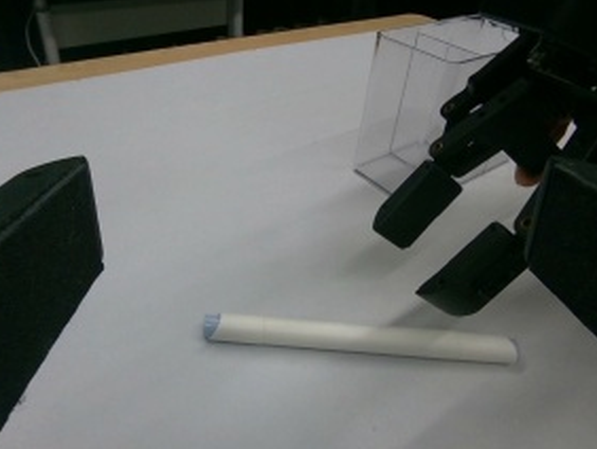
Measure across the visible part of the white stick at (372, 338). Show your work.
Physical size ≈ 14.8 cm
Edges: (204, 325), (518, 350)
Apparent size = √((518 - 204)² + (350 - 325)²) = 315 px
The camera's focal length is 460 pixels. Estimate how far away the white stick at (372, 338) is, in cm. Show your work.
Depth = focal length × physical size / apparent size = 460 × 14.8 / 315 = 21.6 cm
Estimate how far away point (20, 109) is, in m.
0.395
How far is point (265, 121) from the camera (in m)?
0.408
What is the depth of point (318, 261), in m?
0.270
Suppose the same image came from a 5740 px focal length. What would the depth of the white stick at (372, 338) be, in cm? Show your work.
Depth = focal length × physical size / apparent size = 5740 × 14.8 / 315 = 269.7 cm
